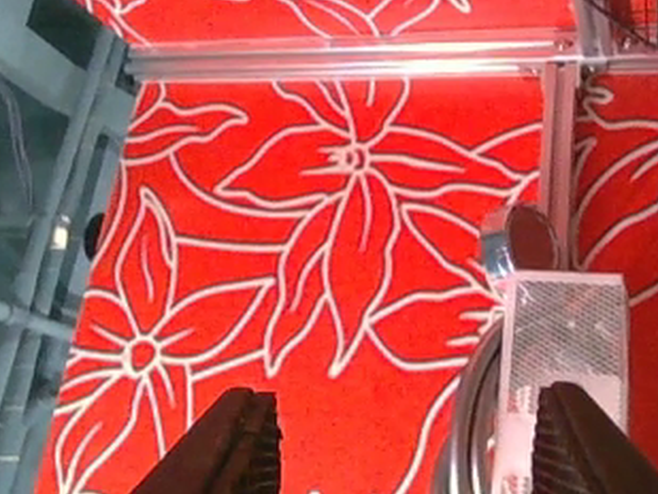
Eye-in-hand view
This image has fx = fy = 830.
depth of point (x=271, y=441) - 10 cm
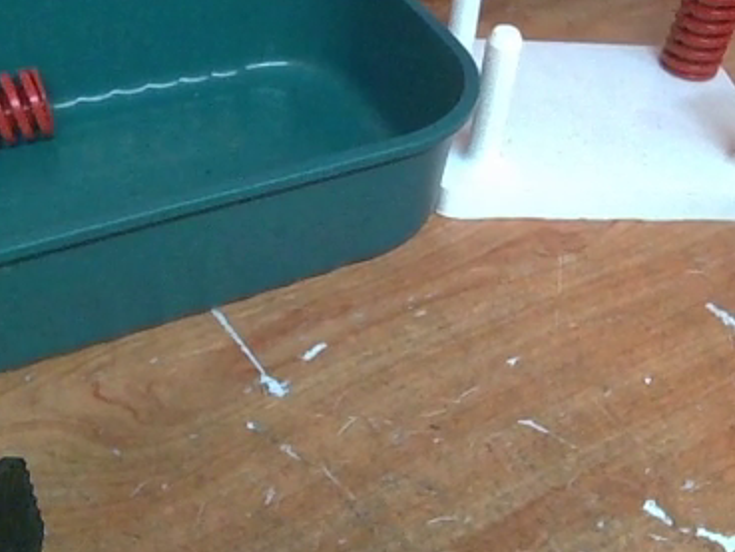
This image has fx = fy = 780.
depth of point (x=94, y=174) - 32 cm
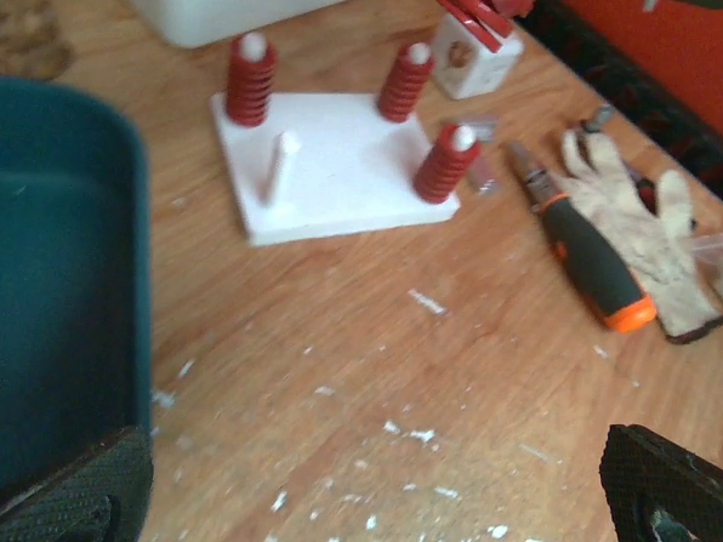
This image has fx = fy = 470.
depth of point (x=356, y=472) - 25 cm
